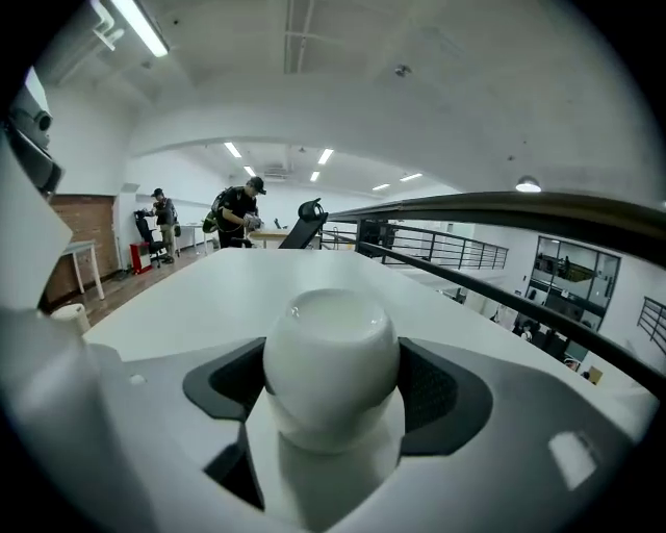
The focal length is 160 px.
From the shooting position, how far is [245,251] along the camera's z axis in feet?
1.913

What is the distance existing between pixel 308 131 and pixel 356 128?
0.783m

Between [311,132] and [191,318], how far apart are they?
2.783 metres

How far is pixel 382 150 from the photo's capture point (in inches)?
91.75

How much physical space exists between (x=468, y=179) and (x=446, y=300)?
14.834 feet

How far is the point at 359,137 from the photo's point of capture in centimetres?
216.8

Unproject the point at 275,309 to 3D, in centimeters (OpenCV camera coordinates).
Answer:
(-8.9, 7.0, 22.9)

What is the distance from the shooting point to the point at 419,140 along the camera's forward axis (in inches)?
90.39

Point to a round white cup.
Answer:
[331, 358]

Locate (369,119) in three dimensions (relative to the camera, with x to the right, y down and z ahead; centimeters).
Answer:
(60.9, -240.8, 202.9)

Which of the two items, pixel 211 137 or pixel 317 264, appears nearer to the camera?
pixel 317 264

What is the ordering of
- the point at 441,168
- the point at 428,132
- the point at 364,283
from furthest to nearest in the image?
the point at 441,168 → the point at 428,132 → the point at 364,283

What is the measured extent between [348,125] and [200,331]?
3.010m

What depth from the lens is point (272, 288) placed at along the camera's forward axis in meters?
0.296

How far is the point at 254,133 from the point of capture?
179.1cm

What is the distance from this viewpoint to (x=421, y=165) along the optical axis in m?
2.569

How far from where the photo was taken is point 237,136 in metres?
1.729

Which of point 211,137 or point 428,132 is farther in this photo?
point 428,132
